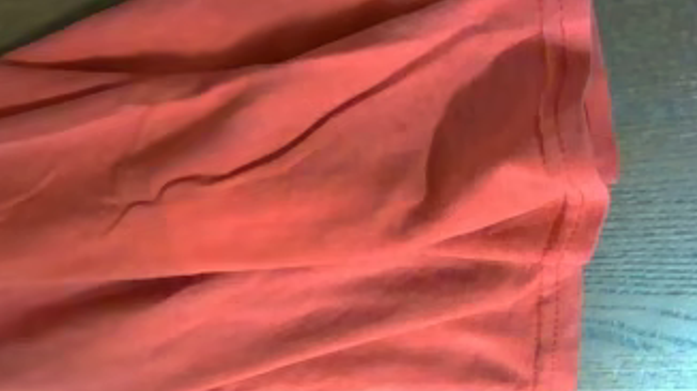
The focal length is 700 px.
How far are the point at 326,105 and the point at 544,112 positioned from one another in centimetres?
7.1

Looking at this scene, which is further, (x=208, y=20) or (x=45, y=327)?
(x=45, y=327)

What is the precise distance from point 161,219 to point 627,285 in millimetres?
176

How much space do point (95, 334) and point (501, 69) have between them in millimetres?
195

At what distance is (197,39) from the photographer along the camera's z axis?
25.6 centimetres

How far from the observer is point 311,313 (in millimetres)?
276

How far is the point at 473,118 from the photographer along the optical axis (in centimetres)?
23.9

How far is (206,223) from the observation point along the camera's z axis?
0.254 meters

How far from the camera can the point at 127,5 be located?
10.17 inches

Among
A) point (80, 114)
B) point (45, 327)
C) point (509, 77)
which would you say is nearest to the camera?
point (509, 77)

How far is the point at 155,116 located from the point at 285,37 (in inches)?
2.21

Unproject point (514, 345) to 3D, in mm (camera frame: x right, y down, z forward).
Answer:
(63, 58, 275)

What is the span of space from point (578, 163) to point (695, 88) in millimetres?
63

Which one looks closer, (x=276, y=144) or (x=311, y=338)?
(x=276, y=144)

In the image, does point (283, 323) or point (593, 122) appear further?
point (283, 323)

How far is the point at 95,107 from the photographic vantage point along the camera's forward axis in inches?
10.15

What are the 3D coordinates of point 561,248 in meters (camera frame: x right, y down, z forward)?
(0.072, 0.019, 0.249)

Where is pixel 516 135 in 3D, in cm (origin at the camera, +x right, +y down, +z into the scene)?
(5.1, -1.8, 22.6)

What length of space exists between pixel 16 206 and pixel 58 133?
0.127 ft

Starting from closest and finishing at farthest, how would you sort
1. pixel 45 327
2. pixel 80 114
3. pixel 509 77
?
pixel 509 77 → pixel 80 114 → pixel 45 327

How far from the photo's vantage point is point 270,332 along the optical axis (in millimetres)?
280

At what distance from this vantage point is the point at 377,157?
9.69 inches

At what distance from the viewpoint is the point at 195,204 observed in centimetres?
25.2
